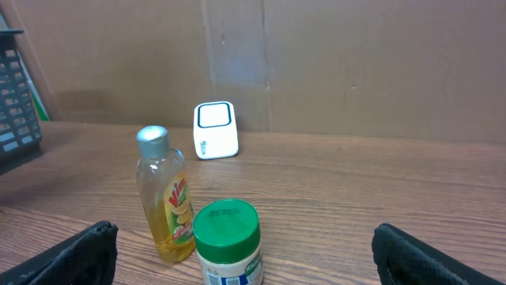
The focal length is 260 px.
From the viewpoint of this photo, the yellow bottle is 26.9 cm away.
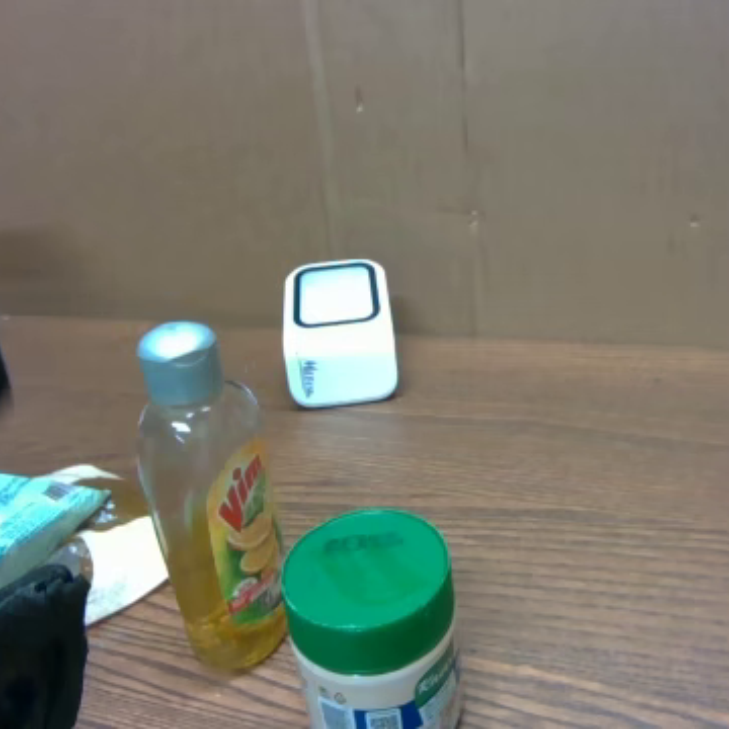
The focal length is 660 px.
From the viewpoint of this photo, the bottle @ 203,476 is 27.3 cm away.
